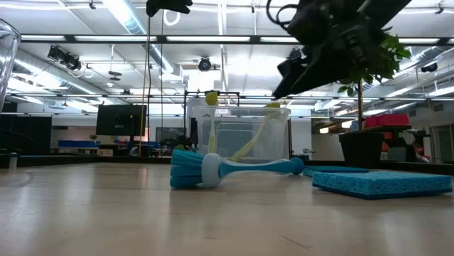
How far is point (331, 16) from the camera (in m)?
0.337
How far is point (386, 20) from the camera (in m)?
0.402
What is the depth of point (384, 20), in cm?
40.0
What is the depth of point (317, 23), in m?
0.346
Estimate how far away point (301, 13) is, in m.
0.350
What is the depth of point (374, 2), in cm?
38.3
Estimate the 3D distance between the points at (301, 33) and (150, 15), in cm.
38.1
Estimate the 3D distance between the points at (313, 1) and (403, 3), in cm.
14.1
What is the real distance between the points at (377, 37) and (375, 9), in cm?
4.4
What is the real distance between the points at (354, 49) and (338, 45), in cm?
5.9
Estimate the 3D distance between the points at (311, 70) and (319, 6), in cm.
9.2
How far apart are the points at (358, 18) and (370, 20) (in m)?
0.021
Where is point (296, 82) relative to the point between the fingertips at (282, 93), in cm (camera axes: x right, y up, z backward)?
1.4, 1.1, 2.6
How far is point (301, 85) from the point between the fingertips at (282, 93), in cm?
3.3
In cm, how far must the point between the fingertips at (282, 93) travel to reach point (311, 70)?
5.3
